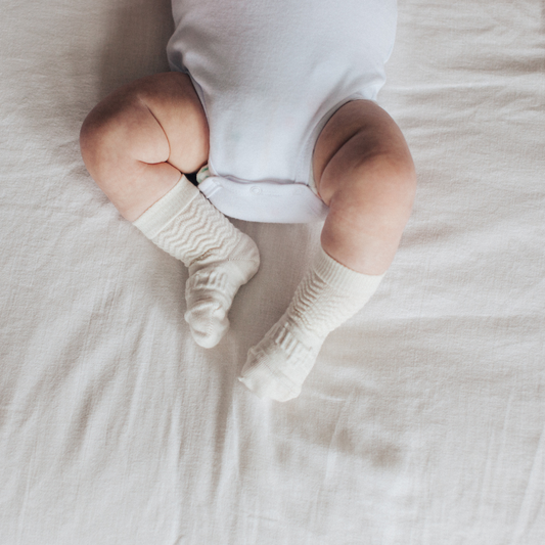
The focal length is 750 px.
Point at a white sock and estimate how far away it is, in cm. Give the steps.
Position in the image: (202, 256)
Edges: (176, 186), (227, 327)
Size in the image = √((227 - 176)² + (327 - 186)²) = 150 px
True size ≈ 12.3 cm
Distance = focal length · true size / size in the image = 750 · 12.3 / 150 = 61.5 cm
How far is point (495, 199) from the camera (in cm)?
63.9
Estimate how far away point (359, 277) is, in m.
0.569
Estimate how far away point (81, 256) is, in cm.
62.8
